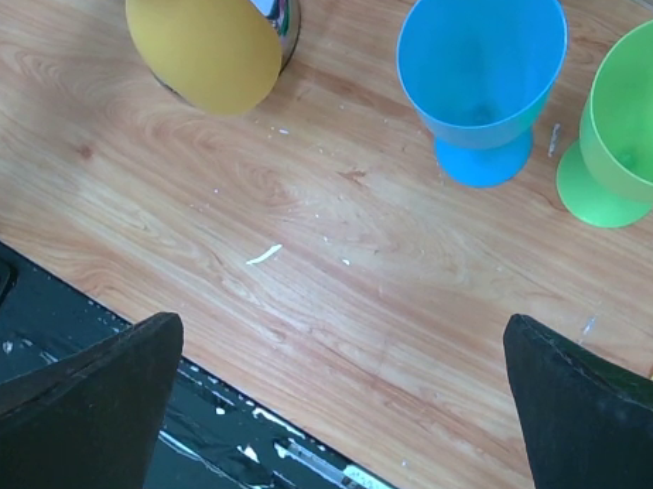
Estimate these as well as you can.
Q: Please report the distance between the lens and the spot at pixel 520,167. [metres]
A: 0.416 metres
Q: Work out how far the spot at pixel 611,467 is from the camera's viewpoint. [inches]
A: 3.4 inches
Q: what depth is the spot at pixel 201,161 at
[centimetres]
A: 49.7 centimetres
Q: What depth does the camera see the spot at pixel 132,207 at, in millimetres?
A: 512 millimetres
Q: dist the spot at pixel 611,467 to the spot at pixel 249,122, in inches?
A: 17.4 inches
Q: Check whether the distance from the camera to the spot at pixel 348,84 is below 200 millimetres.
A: No
